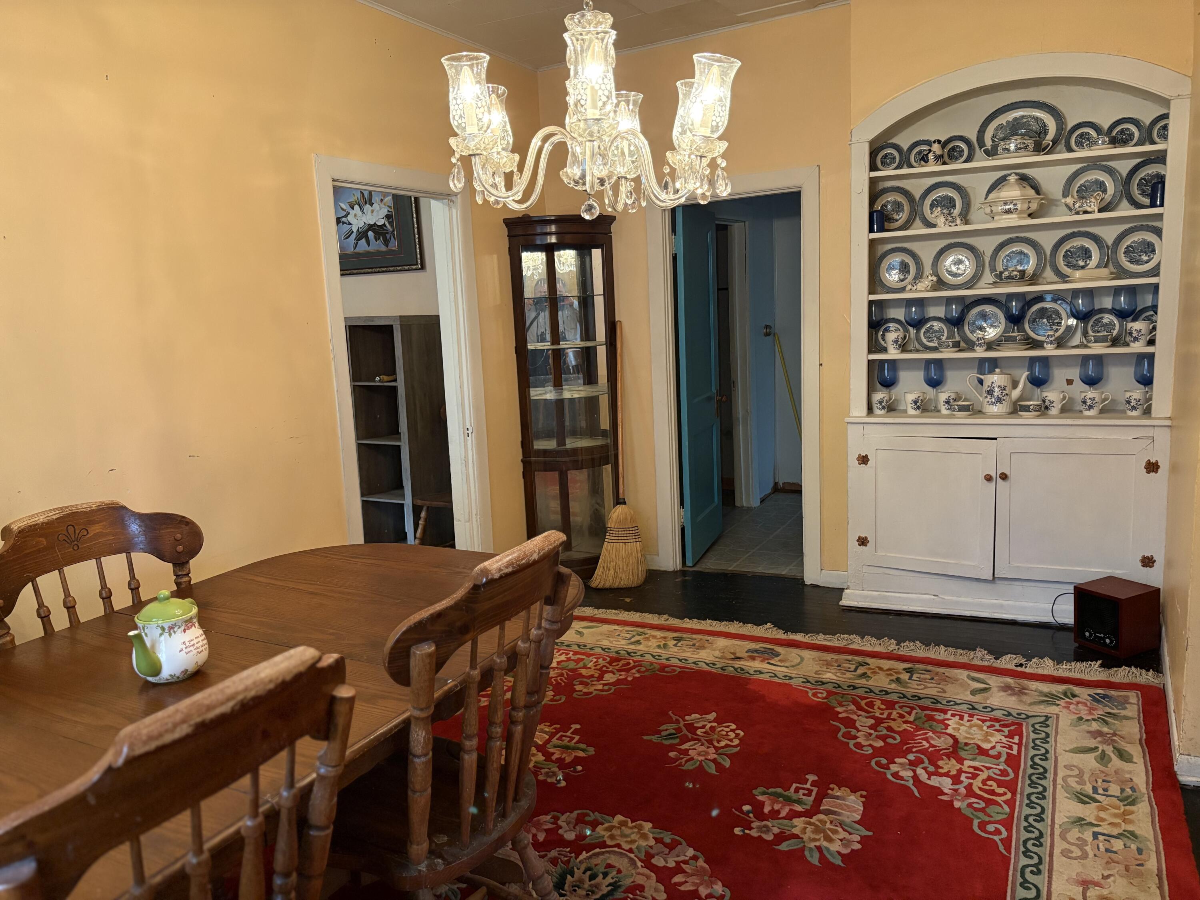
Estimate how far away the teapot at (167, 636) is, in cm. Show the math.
Edges: (165, 590), (165, 683)
Actual size ≈ 19.1 cm
Size in the image = 683 − 590 = 93 px
Focal length ≈ 900 px
Distance from the camera = focal length × actual size ÷ size in the image = 900 × 19.1 ÷ 93 = 184.8 cm
